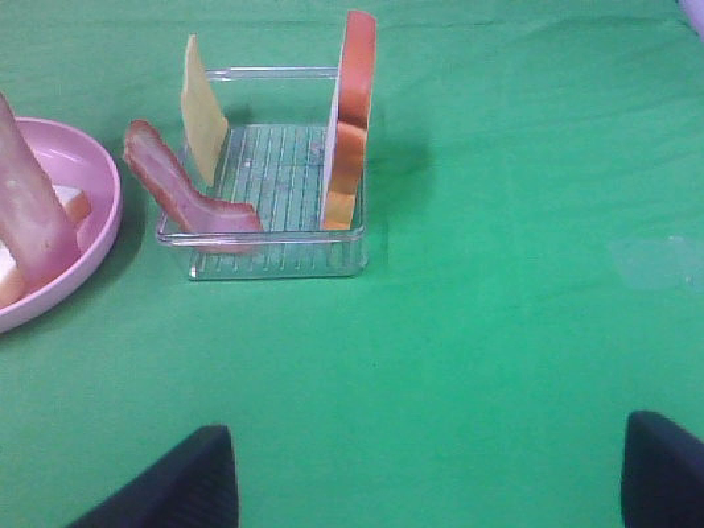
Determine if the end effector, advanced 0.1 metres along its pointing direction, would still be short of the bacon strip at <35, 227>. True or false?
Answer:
True.
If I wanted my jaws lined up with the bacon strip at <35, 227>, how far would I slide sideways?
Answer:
Left: 24.9 centimetres.
